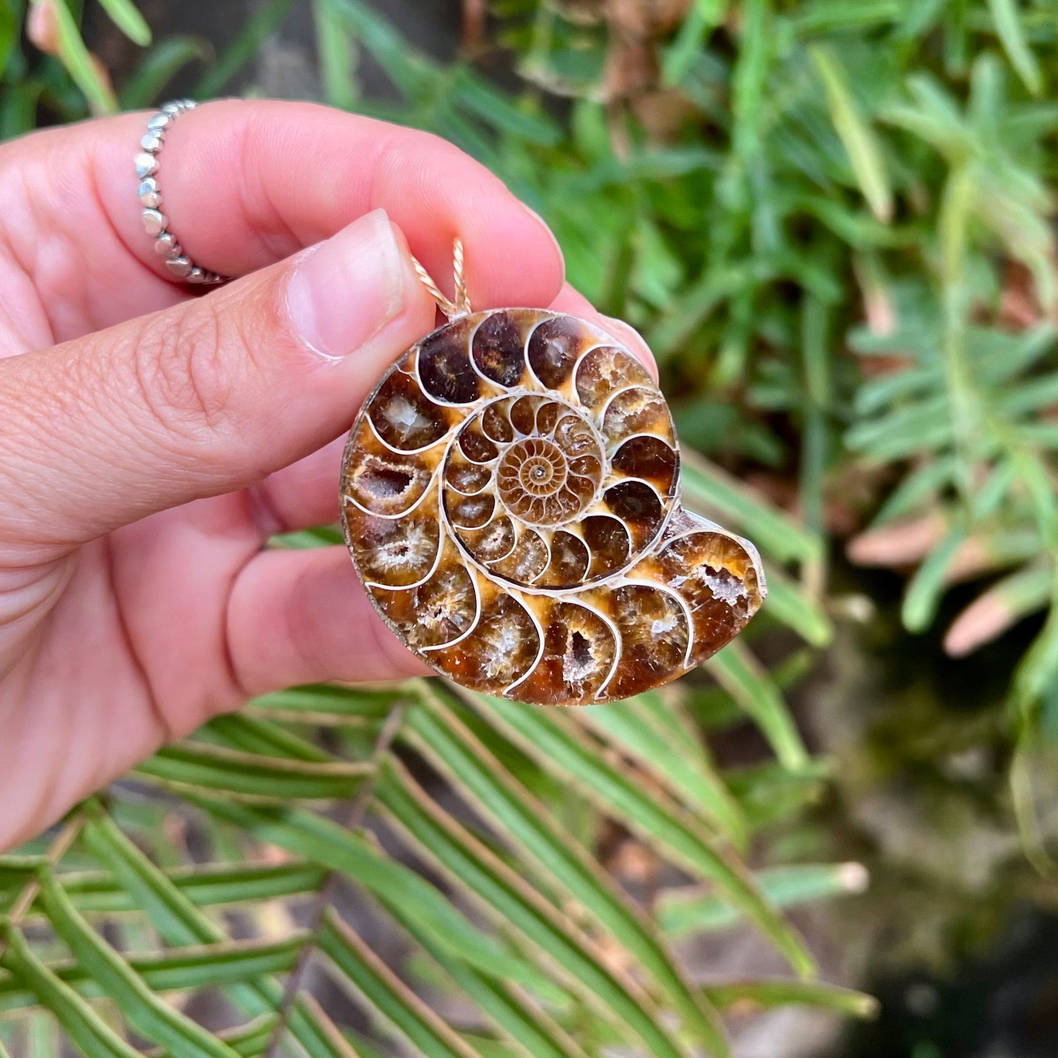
Give the depth of the twisted wire loop relative to the camera. Report lengths in centimeters. Return JSON.
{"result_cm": 13.6}
does the camera sit more than 5.4 cm from the spot at pixel (27, 474)
Return JSON.
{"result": true}
Could you tell me how far apart the ammonite fossil pendant at pixel (535, 516) and the twisted wire loop at pixel (458, 284) really are? Report lengths in centimeters. Return JSON.
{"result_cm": 2.5}
Can you measure the silver ring at pixel (155, 197) to the spot at pixel (438, 491)? Report lengths in centimeters. Return JSON.
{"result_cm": 5.1}
Depth to the silver ring, please. Report lengths in centimeters. Return JSON.
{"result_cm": 15.1}
depth from camera for the spot at pixel (577, 478)
Report lengths in centimeters. Return JSON.
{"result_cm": 13.2}
Need depth of the ammonite fossil pendant from the camera. Report lengths in centimeters. Return JSON.
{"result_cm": 13.2}
how far apart the spot at pixel (257, 413) and the spot at pixel (27, 474)
Report lengths in centimeters. Return JSON.
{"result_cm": 2.1}
